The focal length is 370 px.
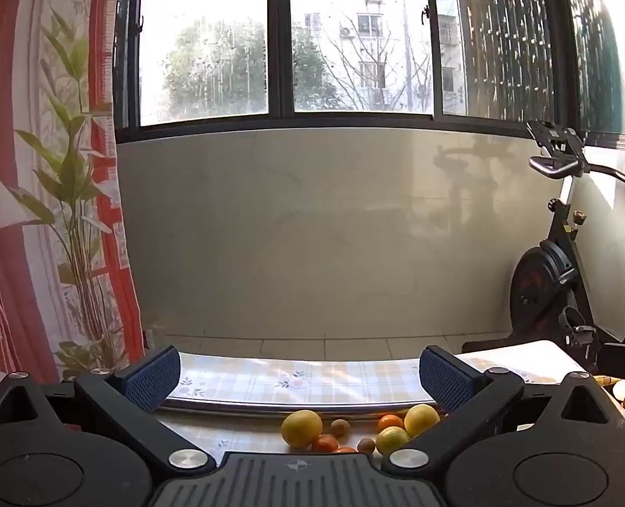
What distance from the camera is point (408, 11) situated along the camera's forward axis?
58.71 inches

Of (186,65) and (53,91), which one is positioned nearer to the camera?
(53,91)

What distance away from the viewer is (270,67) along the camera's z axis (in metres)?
1.598

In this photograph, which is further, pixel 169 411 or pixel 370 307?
pixel 370 307

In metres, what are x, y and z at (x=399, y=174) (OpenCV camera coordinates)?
(0.378, -0.343, 1.572)

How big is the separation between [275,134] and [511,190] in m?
1.118

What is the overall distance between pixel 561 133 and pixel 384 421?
4.477 feet

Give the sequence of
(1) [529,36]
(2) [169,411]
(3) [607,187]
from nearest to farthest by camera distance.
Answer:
1. (2) [169,411]
2. (3) [607,187]
3. (1) [529,36]

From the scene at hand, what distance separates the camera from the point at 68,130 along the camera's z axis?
31.35 inches

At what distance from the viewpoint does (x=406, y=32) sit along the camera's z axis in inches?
60.06

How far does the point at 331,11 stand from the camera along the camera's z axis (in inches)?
59.57

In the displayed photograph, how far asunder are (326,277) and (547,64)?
5.600 ft

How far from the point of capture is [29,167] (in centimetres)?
68.2

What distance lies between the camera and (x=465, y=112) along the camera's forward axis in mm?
1664

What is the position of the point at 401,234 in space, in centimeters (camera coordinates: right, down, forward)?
(39.6, -8.3, 164.3)

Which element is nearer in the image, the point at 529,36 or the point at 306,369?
the point at 306,369

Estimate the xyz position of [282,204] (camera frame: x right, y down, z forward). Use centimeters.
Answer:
(-12.8, -21.3, 161.9)

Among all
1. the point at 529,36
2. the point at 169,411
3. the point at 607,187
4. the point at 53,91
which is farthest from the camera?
the point at 529,36

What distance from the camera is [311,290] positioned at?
171.6cm

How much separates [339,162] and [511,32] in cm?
125.7

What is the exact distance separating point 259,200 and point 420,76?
96.3 centimetres

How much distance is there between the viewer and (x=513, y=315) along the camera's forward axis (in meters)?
1.531

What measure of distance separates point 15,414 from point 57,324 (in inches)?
37.13
